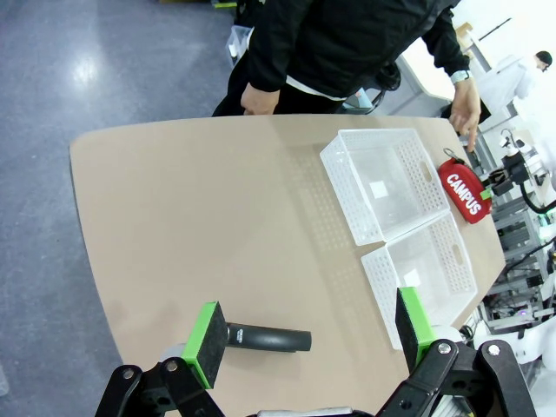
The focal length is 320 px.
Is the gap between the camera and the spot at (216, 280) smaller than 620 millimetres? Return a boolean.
True

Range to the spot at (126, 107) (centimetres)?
It's 134.7 centimetres away.

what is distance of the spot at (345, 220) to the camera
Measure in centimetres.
57.9 centimetres, roughly.

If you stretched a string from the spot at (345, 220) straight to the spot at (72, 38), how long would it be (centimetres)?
174.4 centimetres

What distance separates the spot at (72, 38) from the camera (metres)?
Depth: 1.282 metres.

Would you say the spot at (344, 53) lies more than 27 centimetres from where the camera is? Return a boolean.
True

